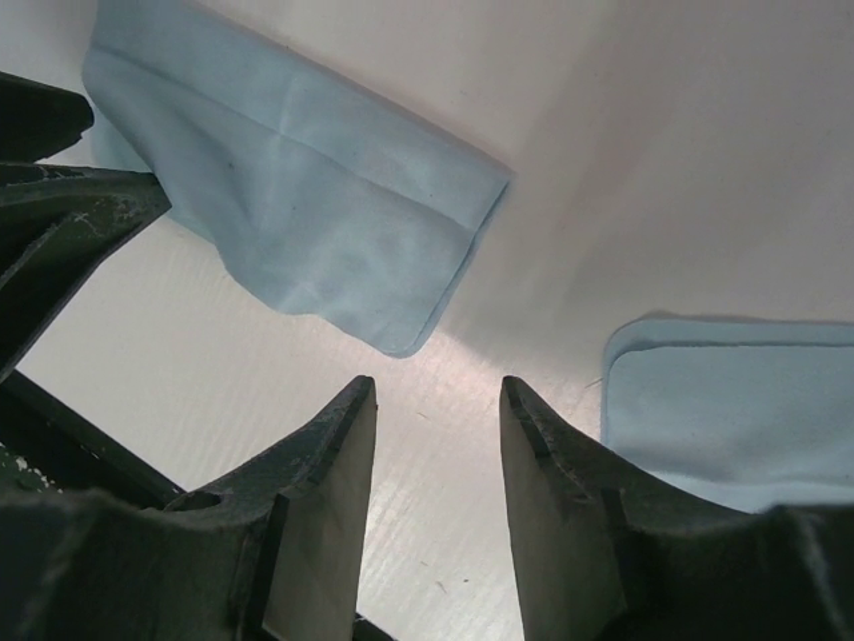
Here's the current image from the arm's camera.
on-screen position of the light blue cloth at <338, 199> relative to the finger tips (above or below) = Above.
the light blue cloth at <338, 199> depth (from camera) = 172 mm.
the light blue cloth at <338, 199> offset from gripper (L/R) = 30 mm to the left.
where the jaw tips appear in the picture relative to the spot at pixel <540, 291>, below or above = Below.
